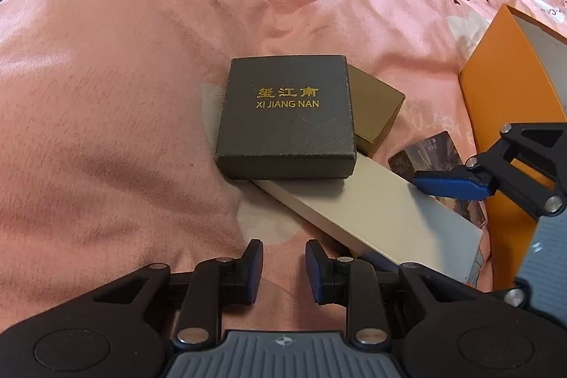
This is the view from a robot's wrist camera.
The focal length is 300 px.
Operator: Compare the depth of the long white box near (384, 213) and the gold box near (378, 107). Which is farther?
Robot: The gold box is further away.
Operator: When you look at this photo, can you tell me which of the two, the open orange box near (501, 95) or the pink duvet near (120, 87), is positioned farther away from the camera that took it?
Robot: I'd go with the open orange box.
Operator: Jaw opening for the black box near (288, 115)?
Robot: I'd put it at 6.9 cm.
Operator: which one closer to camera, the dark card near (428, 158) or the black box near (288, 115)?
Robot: The black box is in front.
